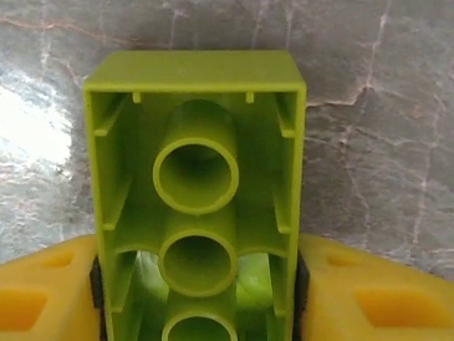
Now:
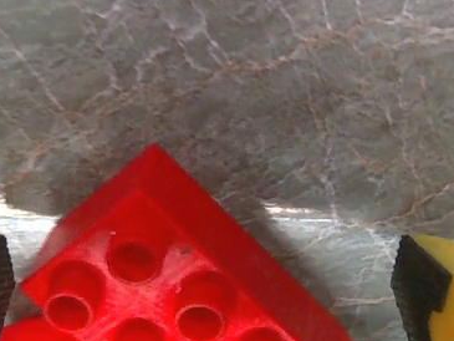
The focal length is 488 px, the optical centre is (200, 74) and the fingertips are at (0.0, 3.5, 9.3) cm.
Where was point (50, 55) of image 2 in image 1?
[446, 200]
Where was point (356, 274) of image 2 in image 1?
out of view
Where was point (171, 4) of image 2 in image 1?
out of view
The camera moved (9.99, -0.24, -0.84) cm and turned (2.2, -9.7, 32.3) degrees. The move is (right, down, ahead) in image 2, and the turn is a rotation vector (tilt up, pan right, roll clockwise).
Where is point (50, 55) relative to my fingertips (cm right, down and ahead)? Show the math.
In image 1: (446, 200)
Lens distortion: small
Without the rotation = (446, 200) rotated by (-2.2, 9.7, -32.3) degrees = (599, 40)
Disparity in x = 599 - 50 = 549 px
Pixels from centre = 599 - 200 = 399 px
Depth = (focal length * move right - pixels from centre * move ahead) / disparity = (488 * 9.99 - 399 * (-0.84)) / 549 = (4875.12 - (-335.16)) / 549 = 5210.28 / 549 = 9.5 cm
Right of the camera = (x - centre x) * depth / focal length = (50 - 200) * 9.5 / 488 = -2.9 cm
Down from the camera = (y - centre y) * depth / focal length = (55 - 74) * 9.5 / 488 = -0.4 cm
Offset = (right, down, depth) - fingertips = (-2.9, -0.4, 9.5) - (0.0, 3.5, 9.3) = (-2.9, -3.9, 0.2) cm
If I closed now, would that point be between the fingertips? no
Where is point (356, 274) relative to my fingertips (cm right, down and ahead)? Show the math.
In image 1: out of view, so can't triangulate
Depth by eye ≈ 10.5 cm
Right of the camera = (x - centre x) * depth / focal length = (356 - 200) * 10.5 / 488 = 3.4 cm
Down from the camera = (y - centre y) * depth / focal length = (274 - 74) * 10.5 / 488 = 4.3 cm
Offset = (right, down, depth) - fingertips = (3.4, 4.3, 10.5) - (0.0, 3.5, 9.3) = (3.4, 0.8, 1.2) cm
If I closed now, would that point be between the fingertips? maybe
